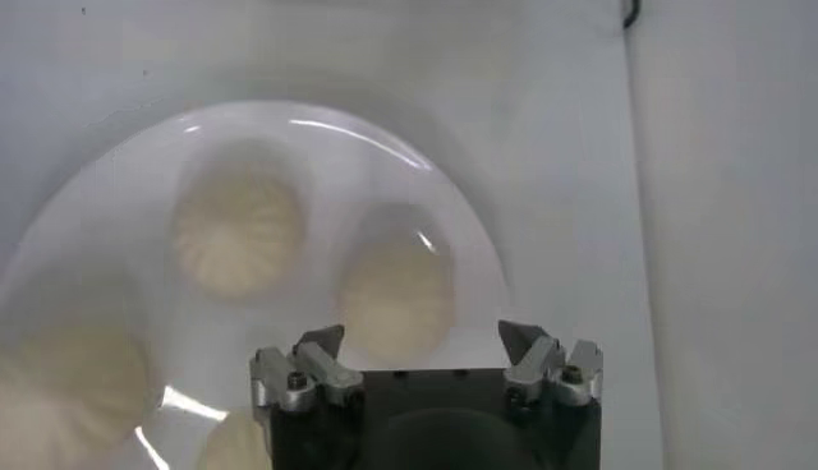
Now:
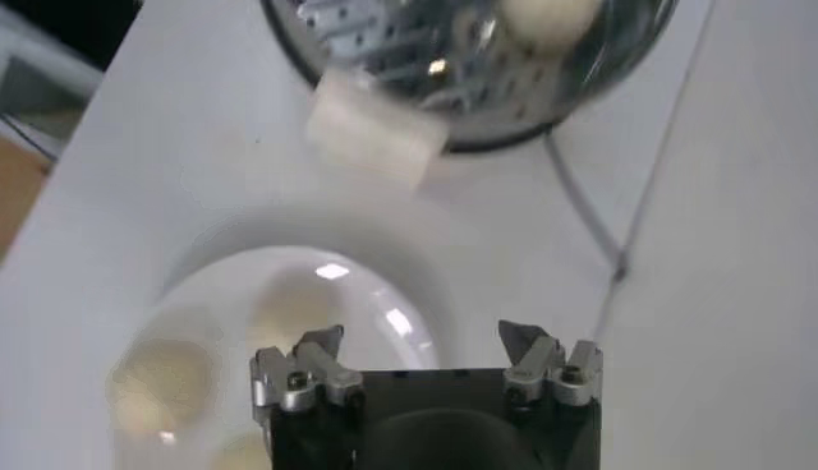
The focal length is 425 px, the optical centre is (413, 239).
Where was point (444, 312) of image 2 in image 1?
[440, 138]
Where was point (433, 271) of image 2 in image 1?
[404, 92]
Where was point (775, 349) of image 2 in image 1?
out of view
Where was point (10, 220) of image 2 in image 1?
out of view
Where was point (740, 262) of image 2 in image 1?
out of view
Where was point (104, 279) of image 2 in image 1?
out of view
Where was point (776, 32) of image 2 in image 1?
out of view
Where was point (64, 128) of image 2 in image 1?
out of view
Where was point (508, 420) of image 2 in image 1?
on the gripper
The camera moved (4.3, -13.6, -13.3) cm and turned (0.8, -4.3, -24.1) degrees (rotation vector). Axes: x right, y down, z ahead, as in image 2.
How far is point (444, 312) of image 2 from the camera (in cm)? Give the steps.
In image 1: (440, 138)
Lens distortion: small
Without the rotation = (440, 138) rotated by (-0.8, 4.3, 24.1) degrees = (509, 170)
Shift in y = 170 - 312 = -142 px
Pixels from centre = 170 - 239 = -69 px
Depth = (focal length × move down - pixels from centre × move ahead) / shift = (425 × (-13.6) - (-69) × (-13.3)) / (-142) = (-5780 - 917.7) / (-142) = -6697.7 / (-142) = 47.2 cm
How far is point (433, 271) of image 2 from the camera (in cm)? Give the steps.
In image 1: (404, 92)
Lens distortion: small
Without the rotation = (404, 92) rotated by (-0.8, 4.3, 24.1) degrees = (495, 113)
Shift in y = 113 - 271 = -158 px
Pixels from centre = 113 - 239 = -126 px
Depth = (focal length × move down - pixels from centre × move ahead) / shift = (425 × (-13.6) - (-126) × (-13.3)) / (-158) = (-5780 - 1675.8) / (-158) = -7455.8 / (-158) = 47.2 cm
